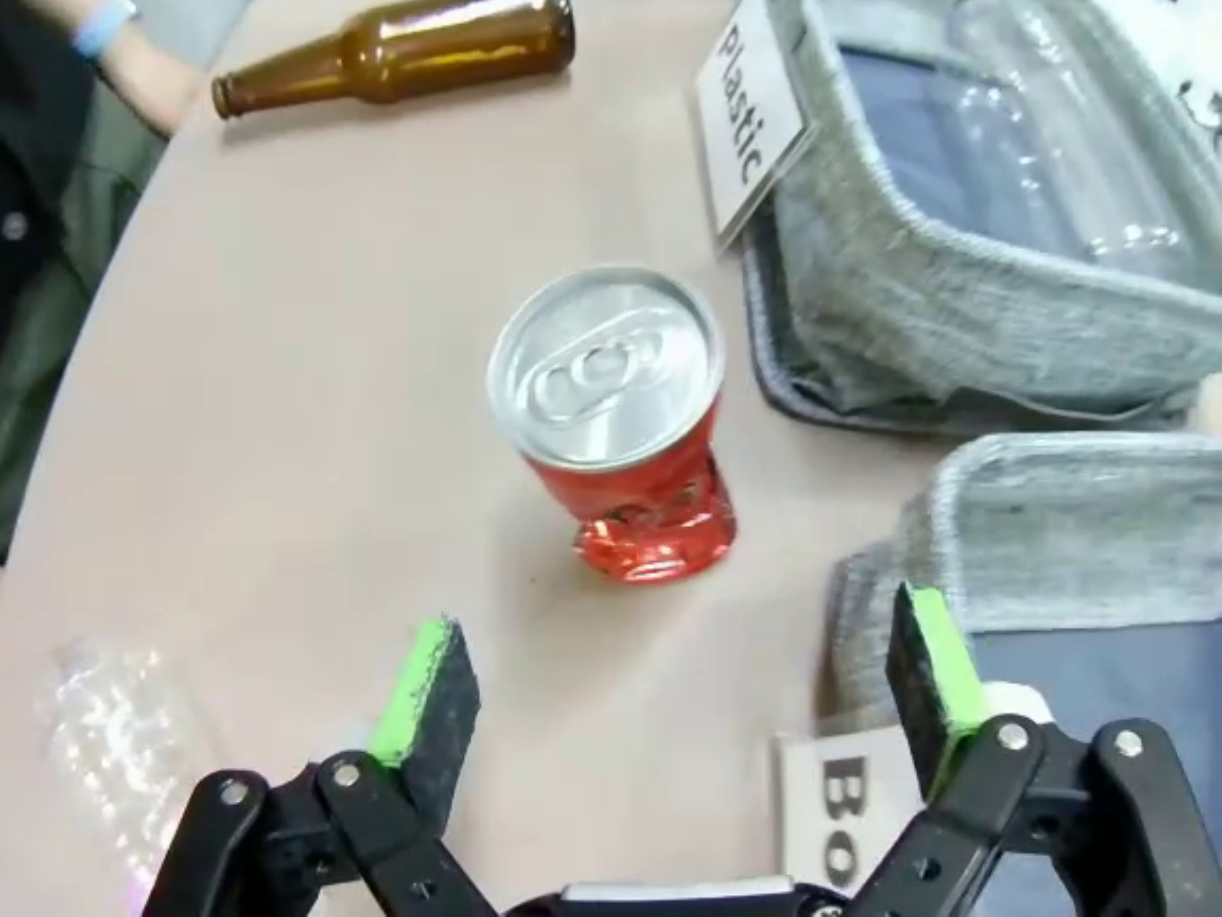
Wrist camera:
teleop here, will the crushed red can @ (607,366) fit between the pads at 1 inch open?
Nope.
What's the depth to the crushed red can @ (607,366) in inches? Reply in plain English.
Approximately 6.5 inches.
